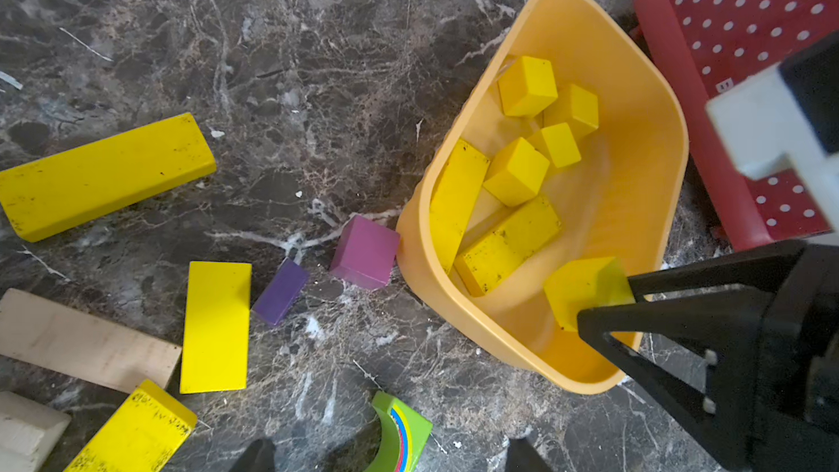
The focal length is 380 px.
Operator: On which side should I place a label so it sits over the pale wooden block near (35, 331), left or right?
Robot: Left
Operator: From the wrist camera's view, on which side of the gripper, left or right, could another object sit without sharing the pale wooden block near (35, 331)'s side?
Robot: Right
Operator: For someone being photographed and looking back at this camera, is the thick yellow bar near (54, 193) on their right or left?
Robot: Right
